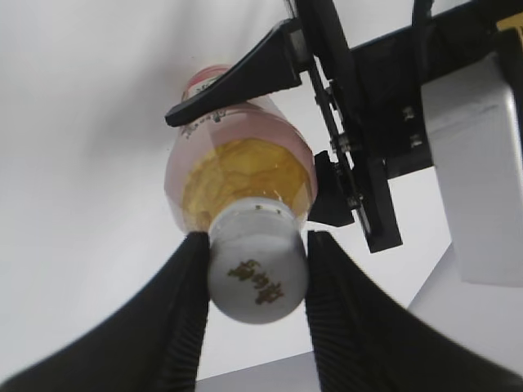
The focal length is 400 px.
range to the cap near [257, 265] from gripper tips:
1.5 cm.
